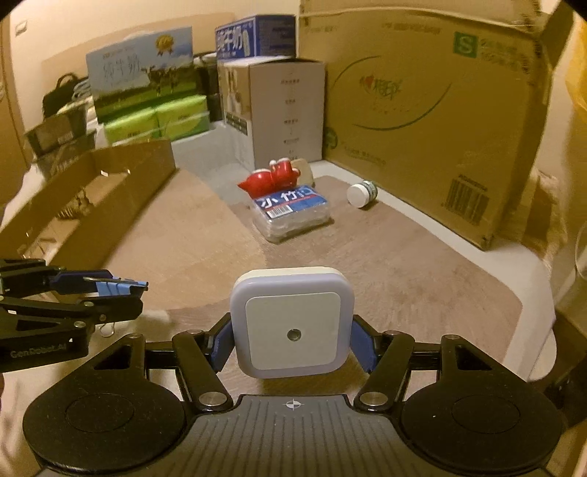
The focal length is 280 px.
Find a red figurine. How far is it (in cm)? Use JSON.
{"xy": [280, 176], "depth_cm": 32.0}
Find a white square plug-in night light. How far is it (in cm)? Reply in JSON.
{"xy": [292, 317], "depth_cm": 11.6}
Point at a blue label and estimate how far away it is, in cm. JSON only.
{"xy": [290, 201], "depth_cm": 31.1}
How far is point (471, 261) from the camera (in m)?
0.28
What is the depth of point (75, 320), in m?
0.11
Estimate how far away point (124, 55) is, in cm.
41.9
